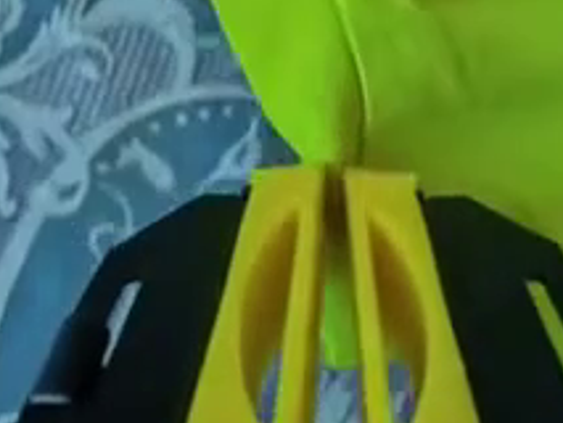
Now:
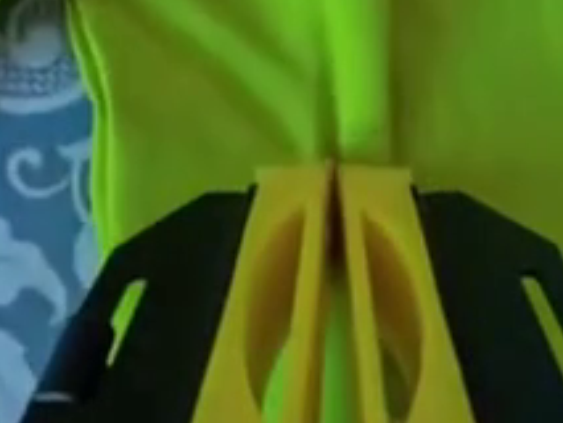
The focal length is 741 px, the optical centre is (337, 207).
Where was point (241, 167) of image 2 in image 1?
out of view
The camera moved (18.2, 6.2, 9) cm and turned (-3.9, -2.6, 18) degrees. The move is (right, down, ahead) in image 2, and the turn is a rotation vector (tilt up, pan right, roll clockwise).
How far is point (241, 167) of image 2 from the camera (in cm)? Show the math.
Same point in image 1: out of view, so can't triangulate
Depth ≈ 22.7 cm
